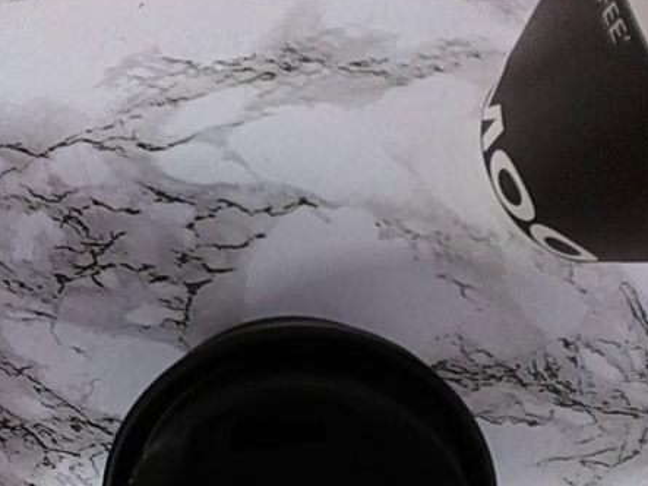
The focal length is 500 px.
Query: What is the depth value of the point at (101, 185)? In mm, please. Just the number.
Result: 142
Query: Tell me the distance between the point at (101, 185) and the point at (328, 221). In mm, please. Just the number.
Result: 69
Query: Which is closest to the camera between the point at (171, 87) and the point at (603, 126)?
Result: point at (603, 126)
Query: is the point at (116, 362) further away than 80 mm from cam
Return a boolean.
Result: true
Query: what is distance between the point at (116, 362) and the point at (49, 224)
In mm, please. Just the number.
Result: 48
